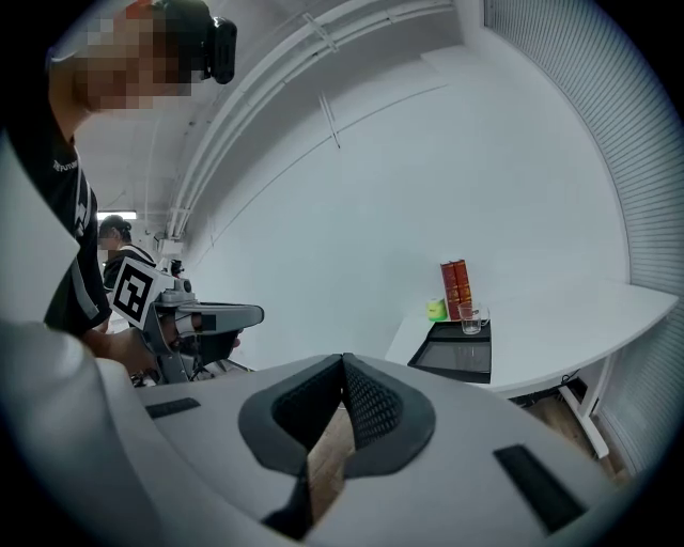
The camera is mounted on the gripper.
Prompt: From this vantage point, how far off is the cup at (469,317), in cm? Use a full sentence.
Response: The camera sees the cup at (469,317) at a depth of 45.6 cm.

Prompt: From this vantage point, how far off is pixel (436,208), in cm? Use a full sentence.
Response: Looking through the camera, pixel (436,208) is about 76.0 cm away.

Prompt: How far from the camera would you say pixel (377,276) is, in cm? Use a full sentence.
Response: Pixel (377,276) has a depth from the camera of 96.1 cm.

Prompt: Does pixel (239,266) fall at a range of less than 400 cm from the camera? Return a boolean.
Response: true

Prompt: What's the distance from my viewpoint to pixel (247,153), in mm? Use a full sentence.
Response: Looking through the camera, pixel (247,153) is about 1536 mm away.

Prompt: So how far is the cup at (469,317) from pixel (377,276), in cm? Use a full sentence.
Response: The 3D distance between the cup at (469,317) and pixel (377,276) comes to 56.6 cm.

